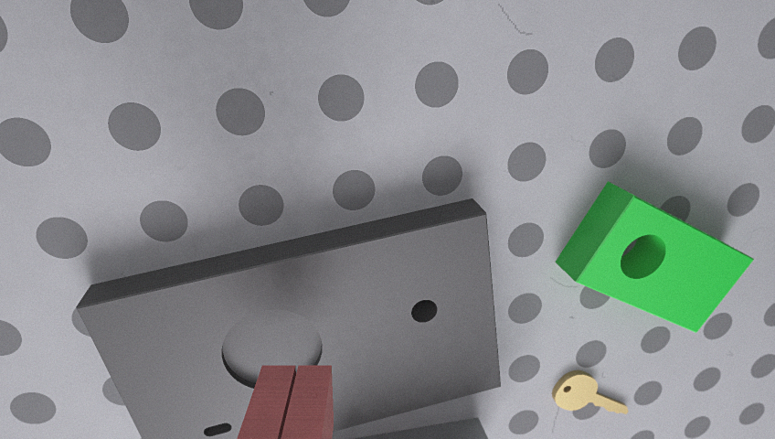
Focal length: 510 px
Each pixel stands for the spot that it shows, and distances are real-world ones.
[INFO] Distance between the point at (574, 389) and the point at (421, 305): 9.3 centimeters
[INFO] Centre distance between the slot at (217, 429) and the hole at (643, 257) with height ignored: 17.6 centimeters
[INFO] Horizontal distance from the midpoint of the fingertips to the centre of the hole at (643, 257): 13.6 centimeters
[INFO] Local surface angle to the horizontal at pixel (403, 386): 0°
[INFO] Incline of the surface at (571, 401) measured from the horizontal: 0°
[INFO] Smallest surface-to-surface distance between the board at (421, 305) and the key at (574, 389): 3.8 centimeters
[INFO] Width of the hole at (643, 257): 1.9 centimeters
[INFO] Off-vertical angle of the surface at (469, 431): 0°
